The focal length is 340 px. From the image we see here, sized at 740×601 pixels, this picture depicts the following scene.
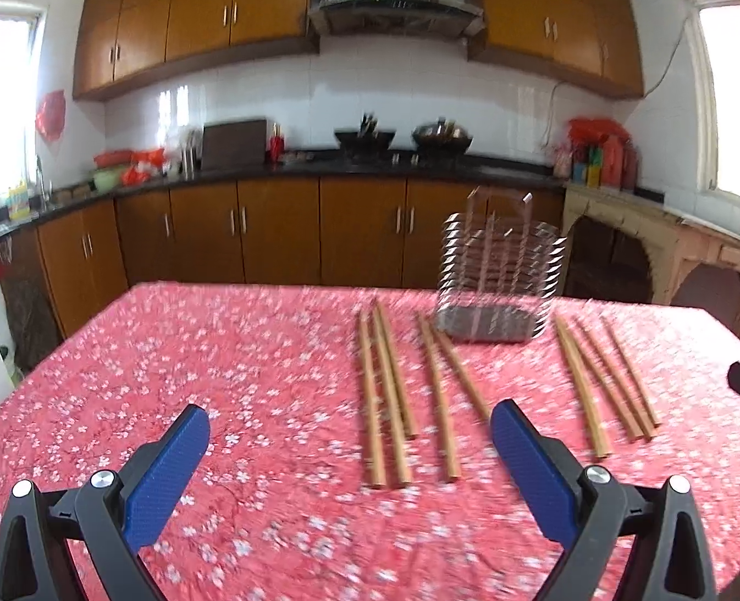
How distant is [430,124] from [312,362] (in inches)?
62.37

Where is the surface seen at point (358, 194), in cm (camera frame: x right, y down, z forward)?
(-4.6, -46.8, 144.4)

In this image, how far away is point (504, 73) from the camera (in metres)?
1.657

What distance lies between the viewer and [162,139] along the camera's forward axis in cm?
180.1

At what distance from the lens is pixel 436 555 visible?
0.525 ft

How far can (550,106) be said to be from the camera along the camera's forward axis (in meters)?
1.721

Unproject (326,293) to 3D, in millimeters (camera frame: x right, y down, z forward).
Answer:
(-64, -11, 506)

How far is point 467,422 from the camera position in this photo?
271 mm

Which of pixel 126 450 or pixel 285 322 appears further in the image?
pixel 285 322

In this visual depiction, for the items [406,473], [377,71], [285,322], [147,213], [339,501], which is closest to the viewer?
[339,501]

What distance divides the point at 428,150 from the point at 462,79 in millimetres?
648

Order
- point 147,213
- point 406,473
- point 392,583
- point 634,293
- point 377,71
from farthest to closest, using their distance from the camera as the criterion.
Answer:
point 377,71
point 147,213
point 634,293
point 406,473
point 392,583

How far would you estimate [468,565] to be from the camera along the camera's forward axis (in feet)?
0.500

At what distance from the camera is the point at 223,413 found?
10.45 inches

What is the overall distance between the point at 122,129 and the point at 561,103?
10.033 feet

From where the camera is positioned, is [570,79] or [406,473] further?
[570,79]

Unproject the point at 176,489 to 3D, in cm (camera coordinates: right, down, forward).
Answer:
(-5.6, 5.6, 7.6)

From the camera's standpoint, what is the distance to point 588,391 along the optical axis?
0.969 ft

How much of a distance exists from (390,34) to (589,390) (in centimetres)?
209.8

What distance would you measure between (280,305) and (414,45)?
196.7cm

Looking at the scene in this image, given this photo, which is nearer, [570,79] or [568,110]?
[570,79]

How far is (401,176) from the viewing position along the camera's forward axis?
4.643 ft

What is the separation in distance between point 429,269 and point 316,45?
1443mm
